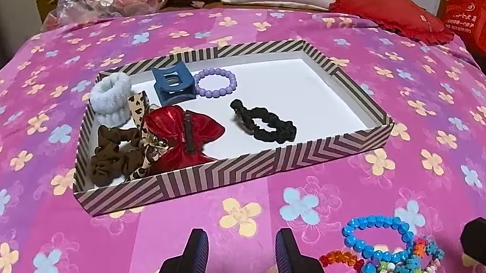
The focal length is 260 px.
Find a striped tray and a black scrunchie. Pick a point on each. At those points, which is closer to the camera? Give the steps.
Striped tray: at (153, 189), depth: about 21.2 cm
Black scrunchie: at (286, 131), depth: about 27.8 cm
Depths: 21.2 < 27.8
Answer: striped tray
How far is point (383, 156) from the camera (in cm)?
27.2
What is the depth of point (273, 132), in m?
0.28
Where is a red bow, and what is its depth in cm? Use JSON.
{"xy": [186, 131], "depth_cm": 25.1}
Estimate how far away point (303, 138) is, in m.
0.29
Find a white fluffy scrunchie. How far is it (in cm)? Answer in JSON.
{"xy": [110, 94], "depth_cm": 26.3}
